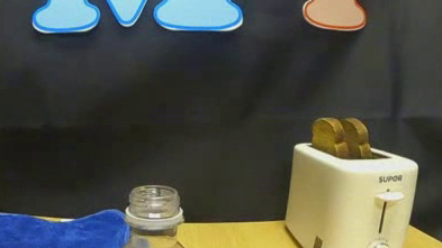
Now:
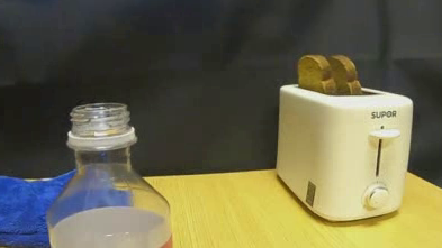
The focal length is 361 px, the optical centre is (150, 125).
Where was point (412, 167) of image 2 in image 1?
[413, 222]
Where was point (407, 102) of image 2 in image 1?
[413, 166]
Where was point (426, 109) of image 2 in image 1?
[432, 164]
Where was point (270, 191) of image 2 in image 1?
[278, 241]
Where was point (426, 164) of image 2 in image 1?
[428, 217]
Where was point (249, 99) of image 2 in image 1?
[263, 153]
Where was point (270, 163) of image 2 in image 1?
[279, 214]
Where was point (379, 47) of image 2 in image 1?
[391, 105]
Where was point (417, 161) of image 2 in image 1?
[419, 215]
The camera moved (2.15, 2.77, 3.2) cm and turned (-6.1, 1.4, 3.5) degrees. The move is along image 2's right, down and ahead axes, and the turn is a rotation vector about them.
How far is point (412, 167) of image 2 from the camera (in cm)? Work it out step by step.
Match in image 1: (413, 222)
Lens distortion: too large to triangulate
Depth by eye ≈ 61.5 cm
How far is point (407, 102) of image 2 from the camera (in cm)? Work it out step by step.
Match in image 1: (413, 166)
Lens distortion: too large to triangulate
Depth by eye ≈ 33.6 cm
